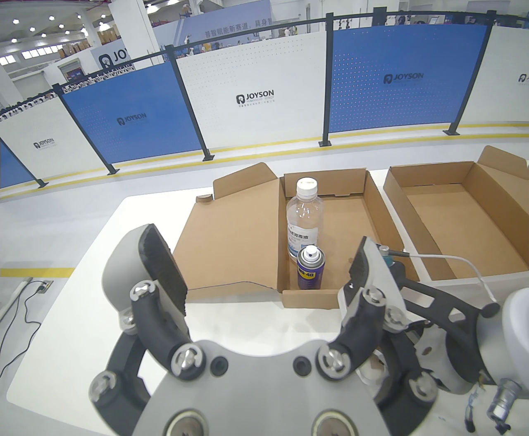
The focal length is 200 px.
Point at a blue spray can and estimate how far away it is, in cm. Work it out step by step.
Position in the image: (311, 266)
Edges: (297, 267), (324, 267)
Apparent size = 324 - 297 = 27 px
Real size ~ 4.1 cm
Depth = focal length * real size / apparent size = 200 * 4.1 / 27 = 30.4 cm
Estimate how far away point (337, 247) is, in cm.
42.0
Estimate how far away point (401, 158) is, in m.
1.910
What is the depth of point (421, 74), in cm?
178.8
